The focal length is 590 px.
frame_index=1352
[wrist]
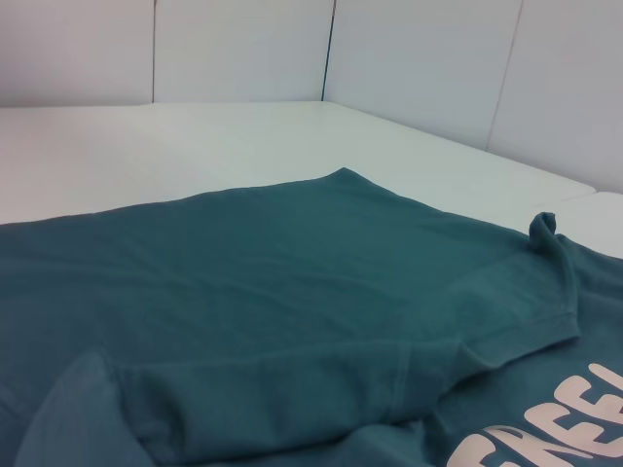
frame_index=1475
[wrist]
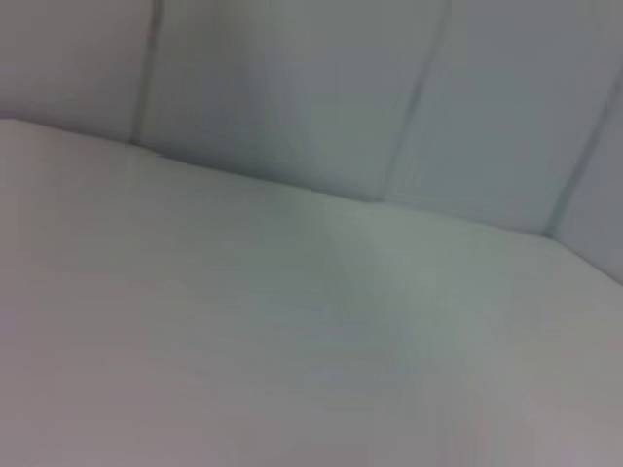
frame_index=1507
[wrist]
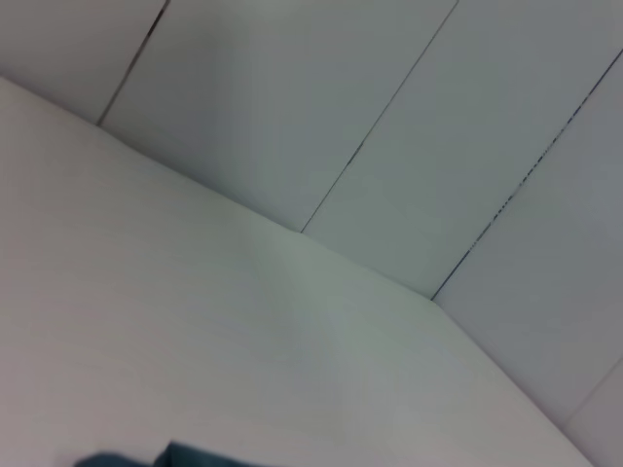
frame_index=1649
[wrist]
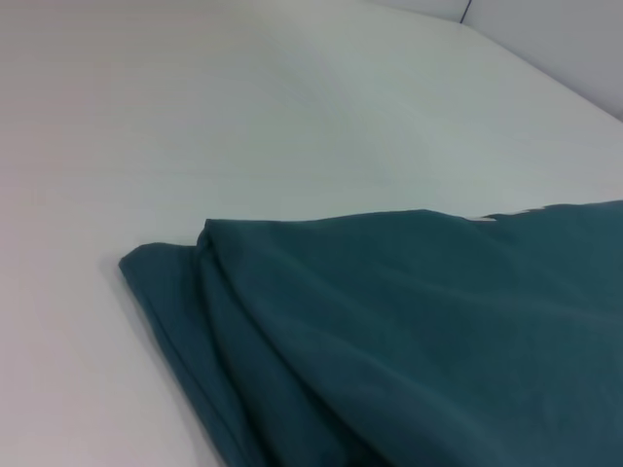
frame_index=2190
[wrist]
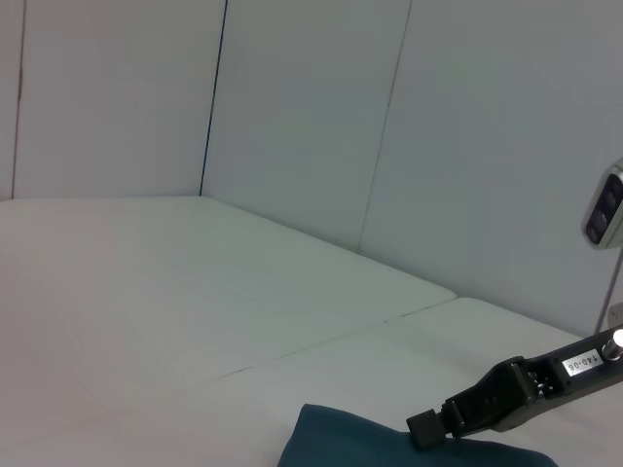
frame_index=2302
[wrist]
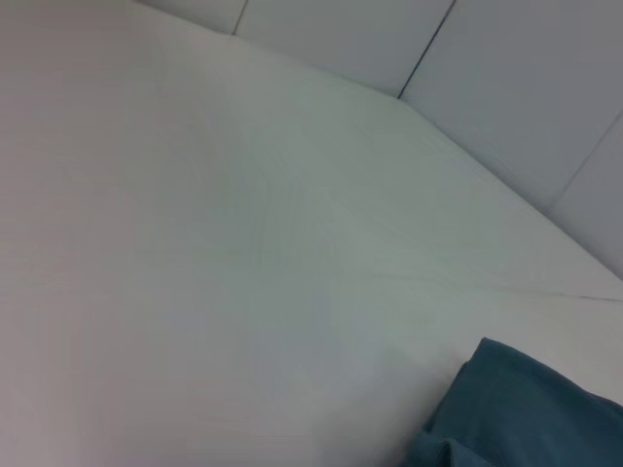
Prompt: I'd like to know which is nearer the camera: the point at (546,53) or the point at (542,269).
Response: point at (542,269)

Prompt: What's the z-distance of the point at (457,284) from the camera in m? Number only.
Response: 0.523

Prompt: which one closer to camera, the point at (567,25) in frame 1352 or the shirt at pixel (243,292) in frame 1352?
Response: shirt at pixel (243,292) in frame 1352

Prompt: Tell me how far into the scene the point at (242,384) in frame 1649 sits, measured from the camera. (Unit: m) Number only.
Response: 0.254

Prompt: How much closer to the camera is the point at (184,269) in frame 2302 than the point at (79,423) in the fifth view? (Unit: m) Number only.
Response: 0.058

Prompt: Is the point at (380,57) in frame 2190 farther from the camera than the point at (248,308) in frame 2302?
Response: Yep

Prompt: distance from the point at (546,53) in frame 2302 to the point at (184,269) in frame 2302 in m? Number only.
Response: 0.811

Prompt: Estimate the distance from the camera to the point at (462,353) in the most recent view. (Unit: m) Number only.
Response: 0.422

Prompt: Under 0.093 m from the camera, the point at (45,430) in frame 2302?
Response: Nope

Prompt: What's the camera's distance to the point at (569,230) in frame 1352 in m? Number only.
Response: 0.654

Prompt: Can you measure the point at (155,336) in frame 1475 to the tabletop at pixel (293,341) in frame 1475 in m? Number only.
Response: 0.115

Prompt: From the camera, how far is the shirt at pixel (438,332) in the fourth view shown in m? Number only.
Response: 0.337

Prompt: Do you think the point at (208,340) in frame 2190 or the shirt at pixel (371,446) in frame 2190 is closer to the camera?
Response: shirt at pixel (371,446) in frame 2190

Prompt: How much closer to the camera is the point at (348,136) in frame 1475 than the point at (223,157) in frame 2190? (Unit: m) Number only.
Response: 0.270

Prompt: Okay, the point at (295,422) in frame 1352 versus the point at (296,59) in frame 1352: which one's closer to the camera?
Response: point at (295,422) in frame 1352

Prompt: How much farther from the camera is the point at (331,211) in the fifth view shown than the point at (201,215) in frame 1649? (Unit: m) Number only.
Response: 0.681

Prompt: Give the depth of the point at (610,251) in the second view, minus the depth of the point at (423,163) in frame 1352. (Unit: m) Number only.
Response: 0.185

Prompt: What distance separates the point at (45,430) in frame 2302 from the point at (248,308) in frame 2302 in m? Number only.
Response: 0.142

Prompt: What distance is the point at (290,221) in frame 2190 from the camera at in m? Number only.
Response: 1.101

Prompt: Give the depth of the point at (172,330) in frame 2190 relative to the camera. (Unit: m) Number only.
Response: 0.577

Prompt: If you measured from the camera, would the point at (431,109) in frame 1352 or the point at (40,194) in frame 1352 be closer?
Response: point at (40,194) in frame 1352

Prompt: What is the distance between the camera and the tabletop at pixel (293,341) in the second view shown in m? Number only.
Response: 0.490

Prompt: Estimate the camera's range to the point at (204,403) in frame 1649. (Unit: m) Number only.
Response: 0.252

